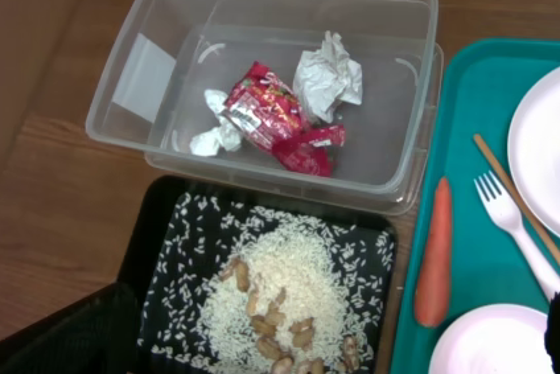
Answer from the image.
Hit the orange carrot from its left side, as seen in the image: would it move toward the picture's middle? no
If you push the orange carrot sideways from its right side, as seen from the camera, does it move away from the gripper or toward the gripper? toward the gripper
